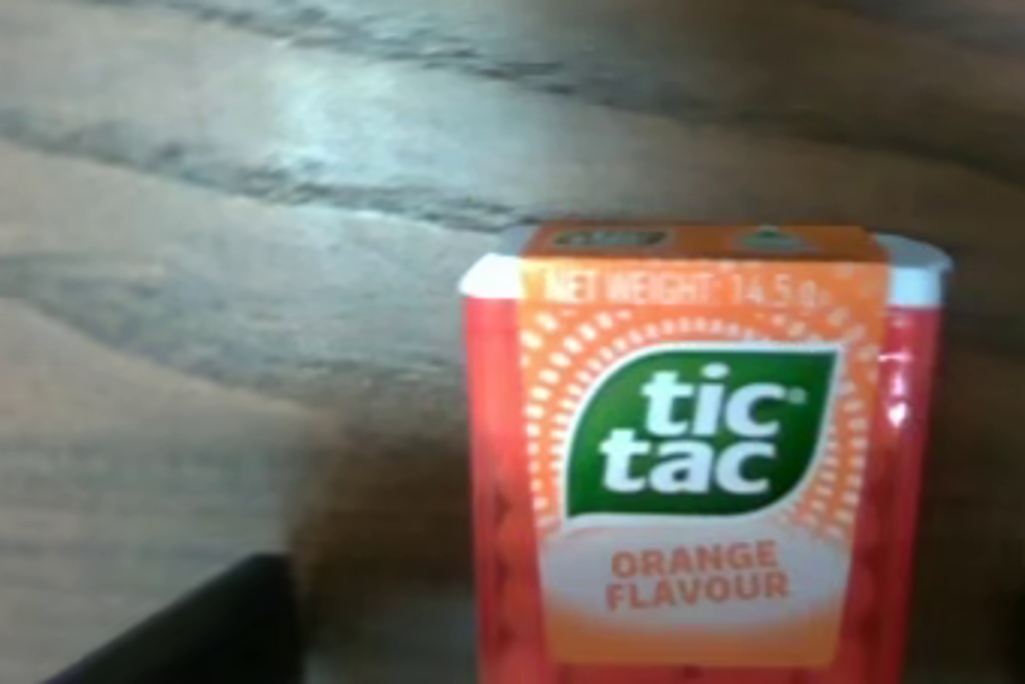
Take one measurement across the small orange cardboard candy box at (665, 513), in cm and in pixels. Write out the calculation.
True size ≈ 3.6 cm
Opposite edges: (474, 513), (914, 513)
Size in pixels = 914 - 474 = 440 px
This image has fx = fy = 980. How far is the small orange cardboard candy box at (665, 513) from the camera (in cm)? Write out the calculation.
Distance = focal length * true size / size in pixels = 980 * 3.6 / 440 = 8.0 cm
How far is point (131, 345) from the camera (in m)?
0.094
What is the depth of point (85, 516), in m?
0.097
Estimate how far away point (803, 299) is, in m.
0.076
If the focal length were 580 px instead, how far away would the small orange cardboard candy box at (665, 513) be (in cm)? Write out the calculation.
Distance = focal length * true size / size in pixels = 580 * 3.6 / 440 = 4.7 cm
